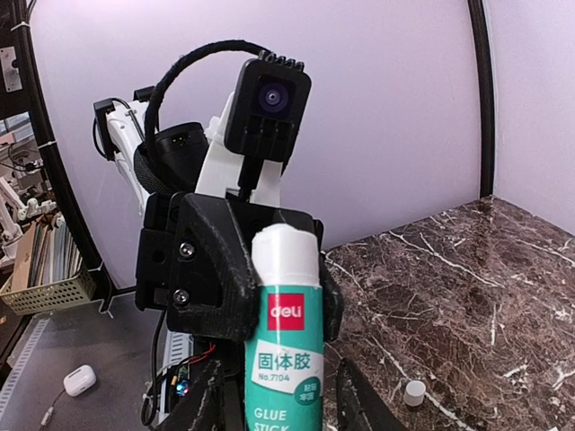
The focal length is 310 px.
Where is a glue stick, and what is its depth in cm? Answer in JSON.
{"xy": [284, 350], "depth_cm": 7.4}
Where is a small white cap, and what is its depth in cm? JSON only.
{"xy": [414, 394], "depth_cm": 28.1}
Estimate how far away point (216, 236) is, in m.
0.102
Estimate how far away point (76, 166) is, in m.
0.517
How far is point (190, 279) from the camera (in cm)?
12.9
